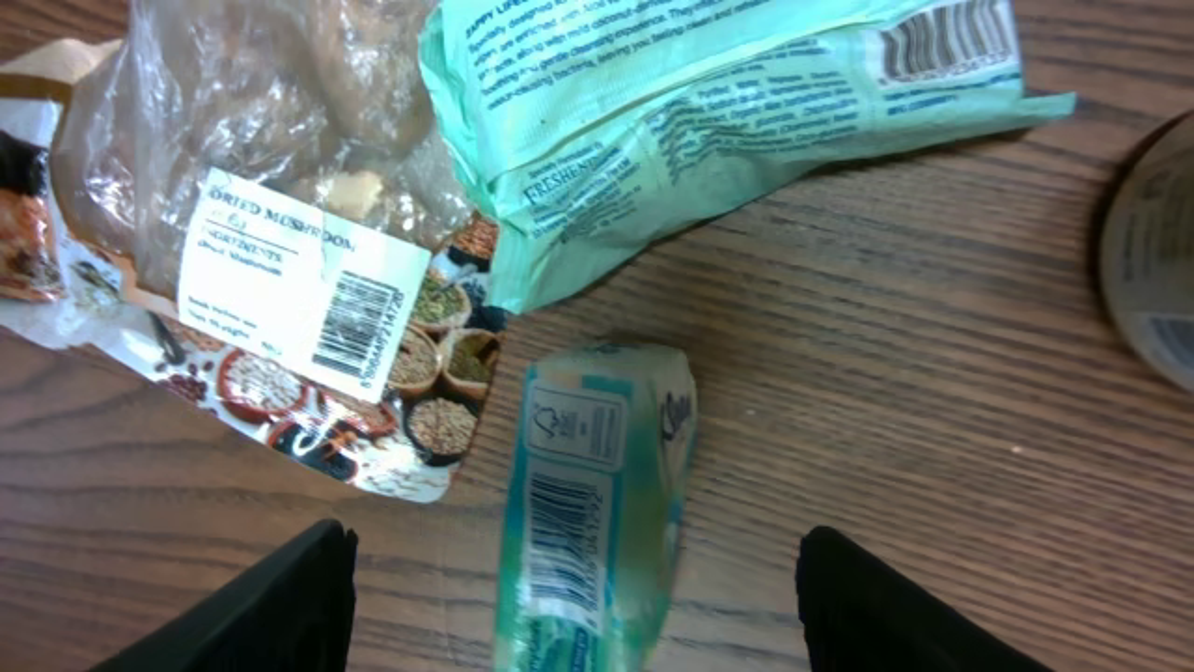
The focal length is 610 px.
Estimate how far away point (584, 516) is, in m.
0.103
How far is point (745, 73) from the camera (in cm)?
11.5
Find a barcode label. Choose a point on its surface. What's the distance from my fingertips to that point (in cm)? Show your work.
Where the fingertips would meet: pixel (590, 555), depth ≈ 9.5 cm
Barcode label: pixel (956, 40), depth ≈ 11.7 cm
Forward = object depth − fingertip depth = 11.7 − 9.5 = 2.2 cm
Right of the fingertips ≈ 7.1 cm
Down from the fingertips ≈ -9.2 cm
Total distance = √(forward² + right² + down²) = √(2.2² + 7.1² + (-9.2)²) = 11.8 cm
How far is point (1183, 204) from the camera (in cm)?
10.3
